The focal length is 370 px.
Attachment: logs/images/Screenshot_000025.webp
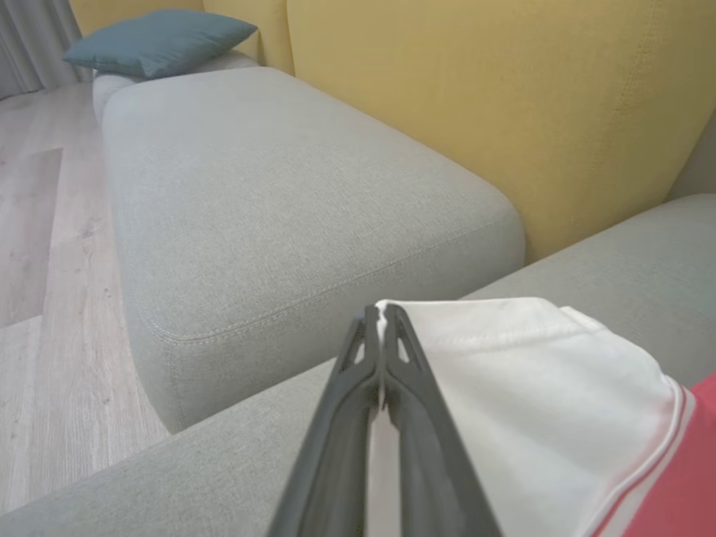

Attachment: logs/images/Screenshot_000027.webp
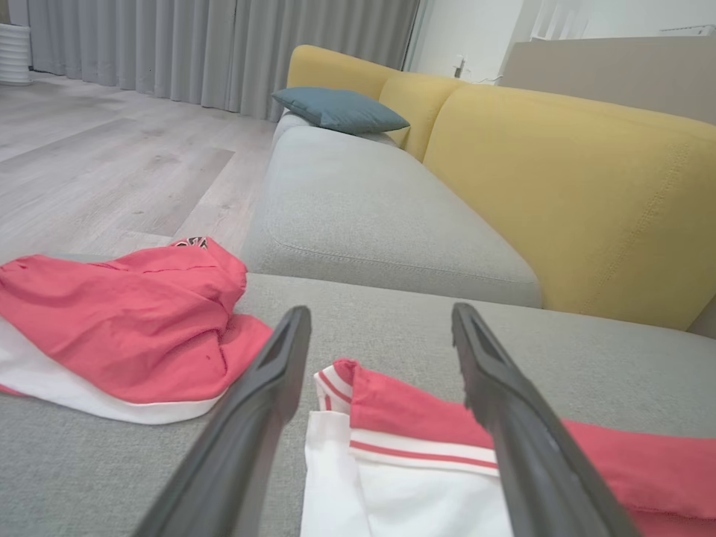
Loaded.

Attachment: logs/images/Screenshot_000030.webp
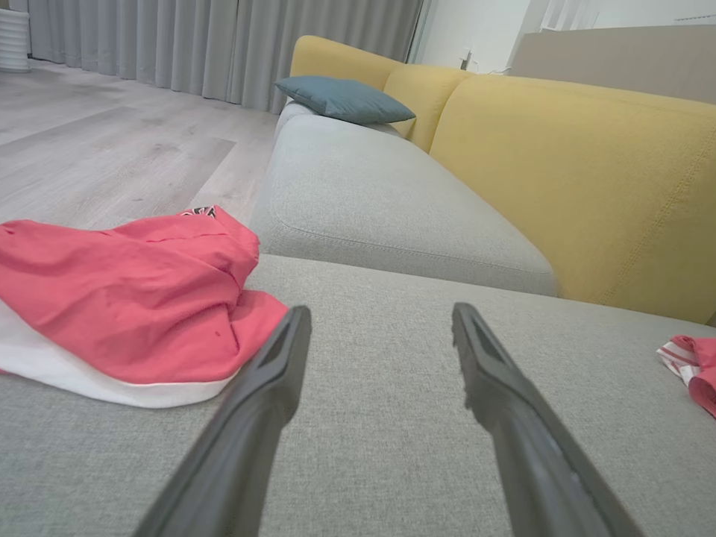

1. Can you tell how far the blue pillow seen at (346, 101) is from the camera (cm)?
154
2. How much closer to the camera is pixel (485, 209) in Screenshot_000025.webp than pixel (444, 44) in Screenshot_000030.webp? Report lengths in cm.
194
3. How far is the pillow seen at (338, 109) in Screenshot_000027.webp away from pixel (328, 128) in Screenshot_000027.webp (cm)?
12
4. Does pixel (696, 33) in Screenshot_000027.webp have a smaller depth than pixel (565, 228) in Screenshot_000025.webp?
no
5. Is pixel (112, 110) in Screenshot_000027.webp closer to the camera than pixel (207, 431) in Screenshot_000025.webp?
no
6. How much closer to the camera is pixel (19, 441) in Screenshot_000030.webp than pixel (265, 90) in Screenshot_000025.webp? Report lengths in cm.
83
